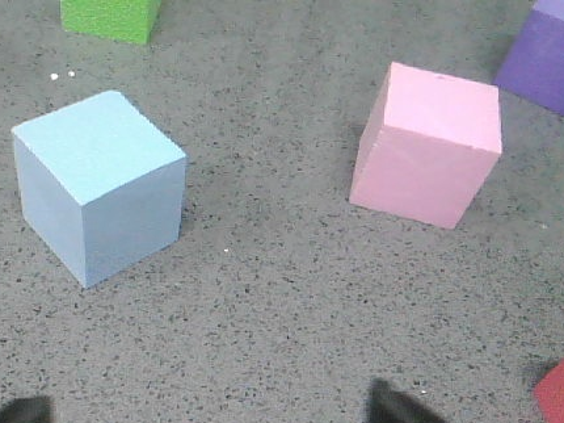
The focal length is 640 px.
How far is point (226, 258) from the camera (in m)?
0.34
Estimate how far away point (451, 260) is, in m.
0.36
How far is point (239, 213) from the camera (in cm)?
36.6
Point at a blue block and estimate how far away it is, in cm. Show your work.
Position in the image: (100, 174)
Edge pixels: (64, 108), (142, 257)
Span in pixels = sqrt((142 - 64)^2 + (257 - 108)^2) = 168 px
True span: about 8.2 cm
Distance = focal length * true span / span in pixels = 640 * 8.2 / 168 = 31.2 cm
